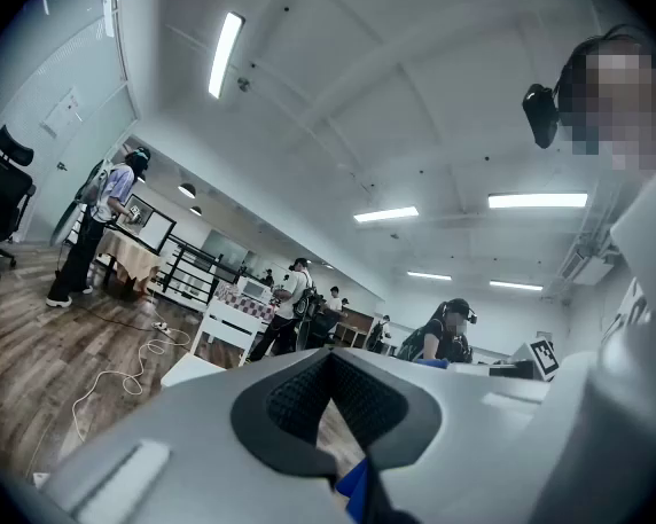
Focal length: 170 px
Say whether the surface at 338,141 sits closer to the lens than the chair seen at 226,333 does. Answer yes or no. No
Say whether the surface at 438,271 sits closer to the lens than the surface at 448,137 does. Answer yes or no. No
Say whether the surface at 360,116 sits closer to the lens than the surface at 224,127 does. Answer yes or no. Yes
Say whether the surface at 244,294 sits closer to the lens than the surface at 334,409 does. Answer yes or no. No
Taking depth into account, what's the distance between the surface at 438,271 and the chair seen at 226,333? The distance separating the surface at 438,271 and the chair seen at 226,333 is roughly 5.48 m.
